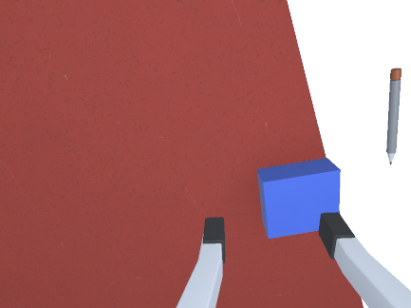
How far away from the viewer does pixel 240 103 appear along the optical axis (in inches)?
10.15

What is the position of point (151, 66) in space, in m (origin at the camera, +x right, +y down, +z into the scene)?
(-0.049, -0.080, 0.247)

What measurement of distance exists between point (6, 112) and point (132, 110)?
0.116m

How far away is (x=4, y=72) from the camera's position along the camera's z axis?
0.252 meters

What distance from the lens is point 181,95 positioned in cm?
25.6

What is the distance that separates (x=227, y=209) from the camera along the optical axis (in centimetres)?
30.3

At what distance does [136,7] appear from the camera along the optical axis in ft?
0.755

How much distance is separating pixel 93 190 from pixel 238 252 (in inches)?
7.35

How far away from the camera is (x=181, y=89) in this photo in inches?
9.98

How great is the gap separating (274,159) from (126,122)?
0.516 ft

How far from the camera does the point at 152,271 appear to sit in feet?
1.105

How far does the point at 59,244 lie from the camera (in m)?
0.322

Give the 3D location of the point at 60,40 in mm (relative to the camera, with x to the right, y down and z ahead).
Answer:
(-124, -98, 241)

